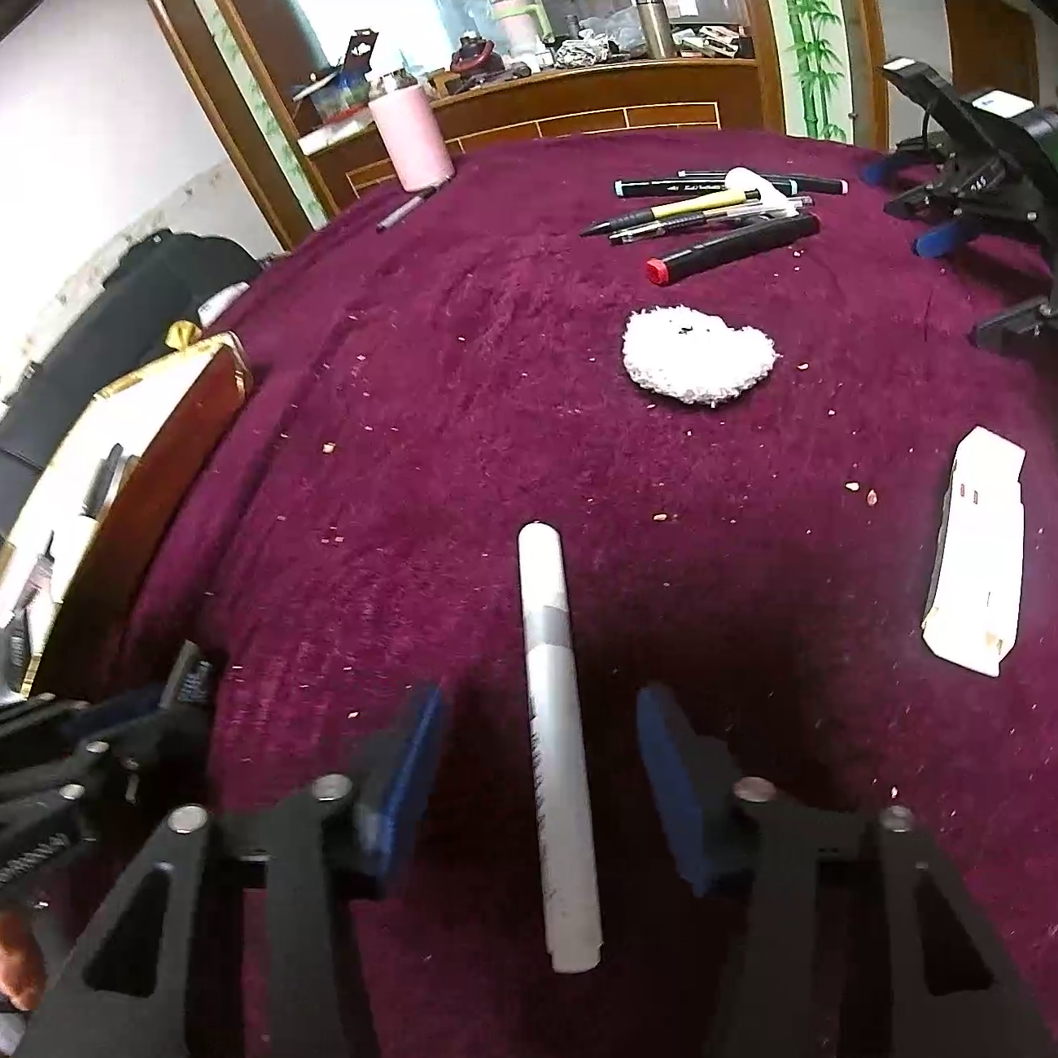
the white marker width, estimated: 1.3 centimeters.
